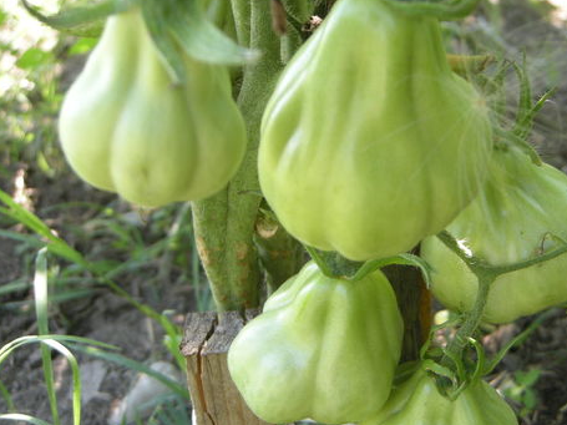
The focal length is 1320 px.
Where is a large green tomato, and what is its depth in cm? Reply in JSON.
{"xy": [370, 133], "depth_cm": 44.0}
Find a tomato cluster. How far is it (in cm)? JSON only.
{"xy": [363, 206], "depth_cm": 44.1}
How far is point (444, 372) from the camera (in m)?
0.546
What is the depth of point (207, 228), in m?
0.578
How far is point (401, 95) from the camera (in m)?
0.441
